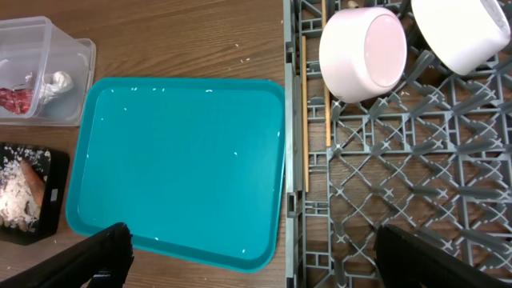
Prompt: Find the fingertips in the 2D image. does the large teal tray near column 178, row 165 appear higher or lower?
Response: In the 2D image, the large teal tray near column 178, row 165 appears higher than the fingertips.

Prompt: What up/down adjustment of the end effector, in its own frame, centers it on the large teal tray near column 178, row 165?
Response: It's 155 mm down.

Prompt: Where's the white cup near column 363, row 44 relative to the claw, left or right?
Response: I'd say right.

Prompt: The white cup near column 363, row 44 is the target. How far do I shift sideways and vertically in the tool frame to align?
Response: It's 117 mm right and 52 mm up.

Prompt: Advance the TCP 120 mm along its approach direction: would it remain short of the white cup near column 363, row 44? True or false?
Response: True.

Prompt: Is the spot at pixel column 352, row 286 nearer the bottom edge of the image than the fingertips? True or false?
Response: True.

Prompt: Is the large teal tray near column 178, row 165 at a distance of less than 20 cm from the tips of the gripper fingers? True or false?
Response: False.

